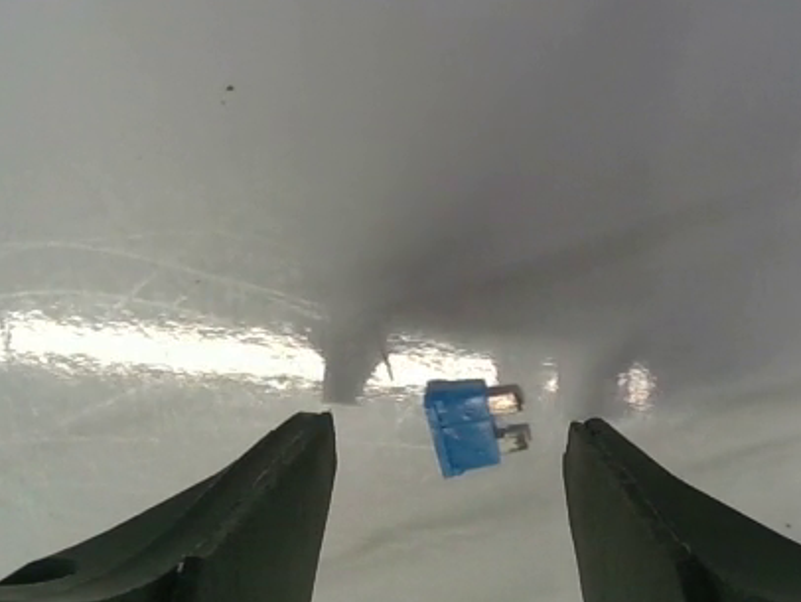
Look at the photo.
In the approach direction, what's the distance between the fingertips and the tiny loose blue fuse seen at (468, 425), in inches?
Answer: 0.2 inches
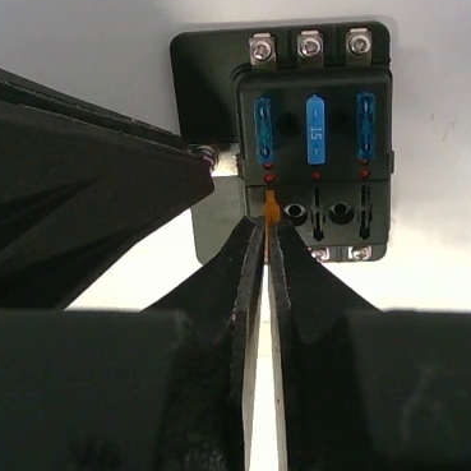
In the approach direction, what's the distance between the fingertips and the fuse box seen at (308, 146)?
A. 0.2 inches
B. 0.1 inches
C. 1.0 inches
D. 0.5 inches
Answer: C
